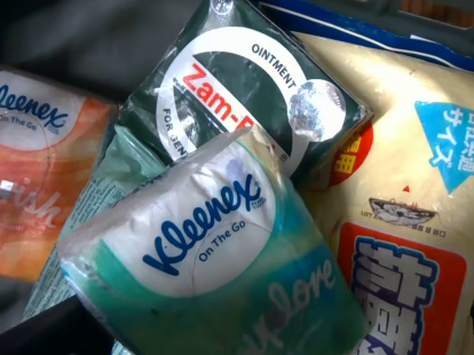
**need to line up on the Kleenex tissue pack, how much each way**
0.017 m left, then 0.021 m up.

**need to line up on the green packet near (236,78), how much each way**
0.016 m left, then 0.049 m up.

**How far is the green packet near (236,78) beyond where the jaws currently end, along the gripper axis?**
Approx. 0.042 m.

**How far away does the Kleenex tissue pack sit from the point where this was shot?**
Approx. 0.076 m.

